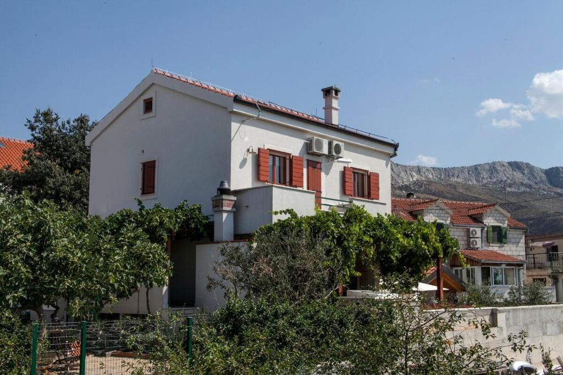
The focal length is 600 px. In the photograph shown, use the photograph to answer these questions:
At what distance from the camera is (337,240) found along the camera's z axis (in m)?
16.1

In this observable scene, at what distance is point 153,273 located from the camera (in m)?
14.9

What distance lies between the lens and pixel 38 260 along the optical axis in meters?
12.2

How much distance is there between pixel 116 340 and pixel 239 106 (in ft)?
30.6

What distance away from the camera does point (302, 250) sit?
14.4m

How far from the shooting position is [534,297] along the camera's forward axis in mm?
21875

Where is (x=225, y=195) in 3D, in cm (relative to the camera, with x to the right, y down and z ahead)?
(-161, 24, 1727)

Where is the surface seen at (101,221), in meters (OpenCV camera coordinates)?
(-4.93, 0.93, 16.52)

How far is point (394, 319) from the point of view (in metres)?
8.20

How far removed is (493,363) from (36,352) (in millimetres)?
7210

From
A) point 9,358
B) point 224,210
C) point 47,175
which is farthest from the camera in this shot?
point 47,175

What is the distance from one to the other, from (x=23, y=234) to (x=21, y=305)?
5.72 ft

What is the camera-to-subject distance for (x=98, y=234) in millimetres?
15891

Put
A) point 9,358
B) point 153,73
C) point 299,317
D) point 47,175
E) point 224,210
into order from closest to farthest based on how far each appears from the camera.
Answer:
1. point 9,358
2. point 299,317
3. point 224,210
4. point 153,73
5. point 47,175

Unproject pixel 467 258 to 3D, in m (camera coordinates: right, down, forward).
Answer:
(10.65, 4.06, 34.53)

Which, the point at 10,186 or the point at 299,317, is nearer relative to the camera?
the point at 299,317

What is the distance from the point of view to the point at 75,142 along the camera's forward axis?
28.7 meters

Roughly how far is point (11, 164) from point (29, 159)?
357cm

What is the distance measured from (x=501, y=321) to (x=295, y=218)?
6.91 m

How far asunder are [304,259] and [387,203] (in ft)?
33.6

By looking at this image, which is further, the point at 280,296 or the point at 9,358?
the point at 280,296

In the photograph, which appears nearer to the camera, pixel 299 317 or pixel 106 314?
pixel 299 317

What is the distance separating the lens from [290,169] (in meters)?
20.2
